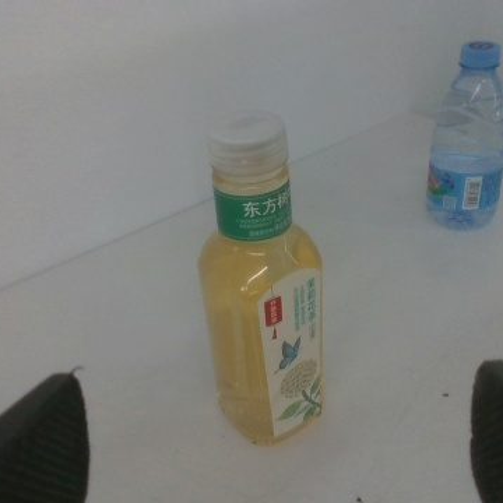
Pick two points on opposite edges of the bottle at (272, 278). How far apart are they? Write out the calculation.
Real span ≈ 6.8 cm
Edge pixels: (200, 278), (320, 278)
Apparent span = 320 − 200 = 120 px
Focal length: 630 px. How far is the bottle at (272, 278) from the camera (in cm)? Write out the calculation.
Depth = focal length × real span / apparent span = 630 × 6.8 / 120 = 35.7 cm
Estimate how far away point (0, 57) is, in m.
0.492
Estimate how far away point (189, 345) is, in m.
0.506
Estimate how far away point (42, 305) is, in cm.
56.9
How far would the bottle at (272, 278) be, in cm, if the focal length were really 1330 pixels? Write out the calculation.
Depth = focal length × real span / apparent span = 1330 × 6.8 / 120 = 75.4 cm
